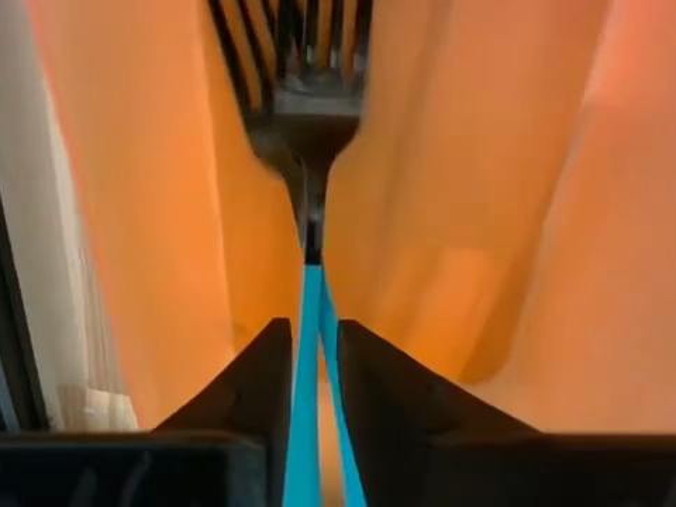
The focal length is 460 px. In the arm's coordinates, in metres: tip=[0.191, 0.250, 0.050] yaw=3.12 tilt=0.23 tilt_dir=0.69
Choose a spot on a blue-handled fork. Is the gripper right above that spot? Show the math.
Blue-handled fork: pixel (307, 211)
Going straight down, the gripper lands at: (321, 296)
Error right in the image: about -0.006 m
Error up in the image: about 0.015 m
Image right, in the arm's axes = (cos(yaw), sin(yaw)) = (cos(3.12), sin(3.12)) = (-1.000, 0.022)
Image up, in the arm's axes = (-sin(yaw), cos(yaw)) = (-0.022, -1.000)
Move = error right * image right + error up * image up = -0.006 * (-1.000, 0.022) + 0.015 * (-0.022, -1.000) = (0.006, -0.015) m
Goal = tip + move = (0.191, 0.250) + (0.006, -0.015) = (0.197, 0.235) m
Distance to move = sqrt(0.006^2 + (-0.015)^2) = 0.016 m
Lined up (within 0.02 m)? 0.016 < 0.02, so yes
